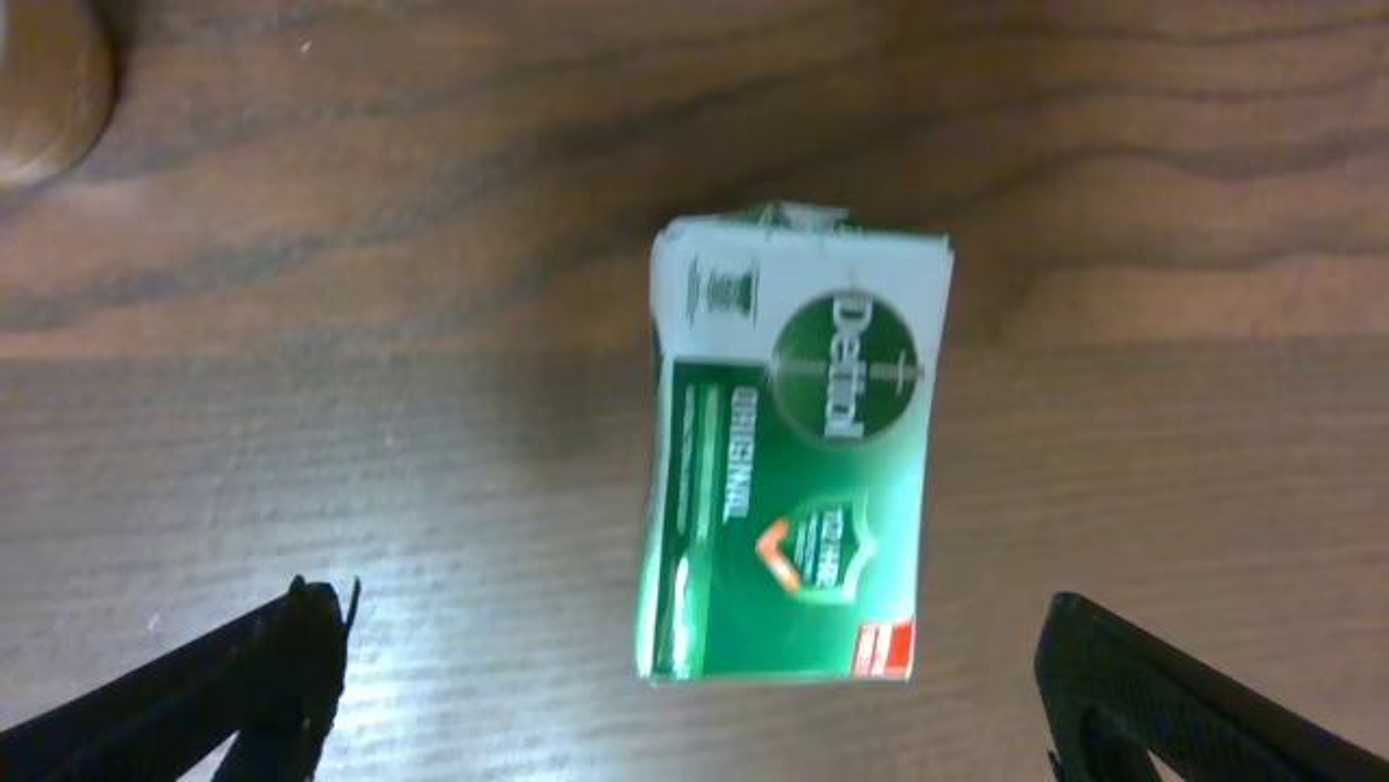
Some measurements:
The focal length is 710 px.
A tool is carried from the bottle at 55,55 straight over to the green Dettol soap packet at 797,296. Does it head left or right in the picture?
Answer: Right
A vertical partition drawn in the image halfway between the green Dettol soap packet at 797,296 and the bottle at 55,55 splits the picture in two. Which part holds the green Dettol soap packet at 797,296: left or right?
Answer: Right
